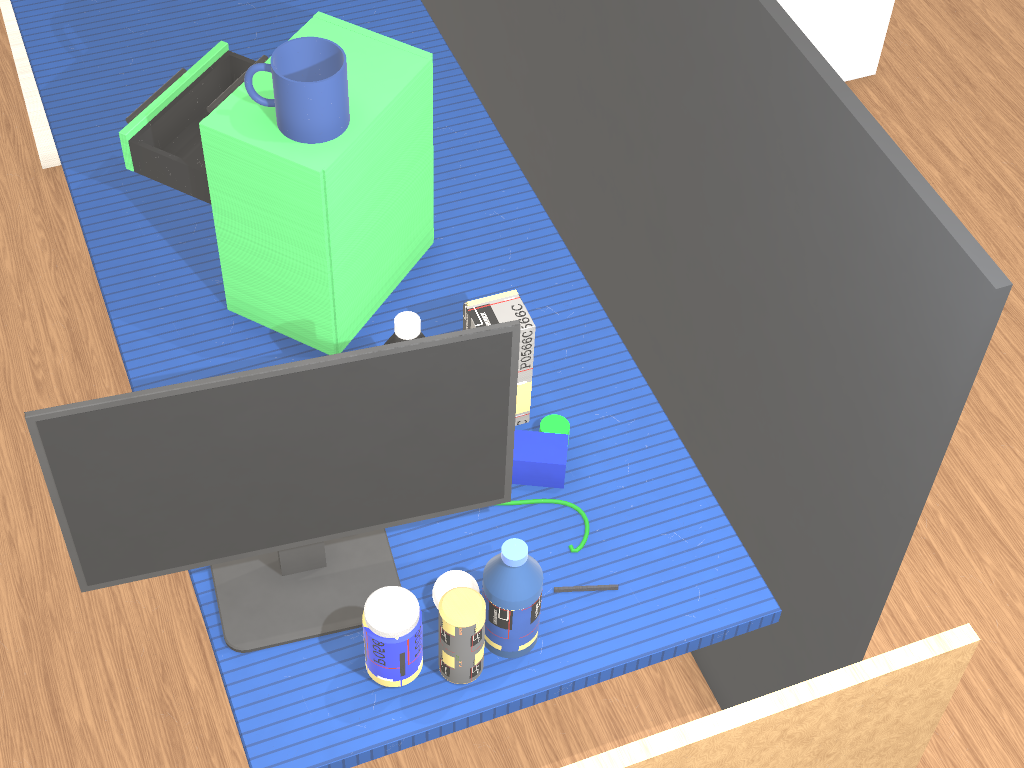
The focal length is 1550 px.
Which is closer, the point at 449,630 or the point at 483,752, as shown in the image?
the point at 449,630

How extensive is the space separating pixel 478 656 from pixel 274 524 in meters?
0.281

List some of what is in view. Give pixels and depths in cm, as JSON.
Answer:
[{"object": "can", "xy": [461, 634], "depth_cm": 172.7}]

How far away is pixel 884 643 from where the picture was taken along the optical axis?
8.843ft

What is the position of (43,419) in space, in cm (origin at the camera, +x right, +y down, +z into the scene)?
(-47.1, 3.6, 155.5)

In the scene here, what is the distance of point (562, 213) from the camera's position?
106.14 inches

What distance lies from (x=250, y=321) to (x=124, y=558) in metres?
0.512

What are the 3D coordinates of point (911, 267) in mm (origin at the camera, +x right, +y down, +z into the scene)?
(430, -125, 1665)

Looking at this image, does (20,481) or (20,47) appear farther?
(20,47)

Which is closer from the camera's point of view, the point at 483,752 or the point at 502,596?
the point at 502,596

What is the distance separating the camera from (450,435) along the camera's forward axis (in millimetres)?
1761

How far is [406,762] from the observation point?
2.518 metres

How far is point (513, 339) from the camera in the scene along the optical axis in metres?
1.667

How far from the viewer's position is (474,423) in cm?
175.7

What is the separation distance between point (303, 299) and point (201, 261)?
250mm

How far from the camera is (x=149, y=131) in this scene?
209.5 centimetres

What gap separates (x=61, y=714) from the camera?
8.376 ft

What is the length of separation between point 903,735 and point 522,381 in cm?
67.3
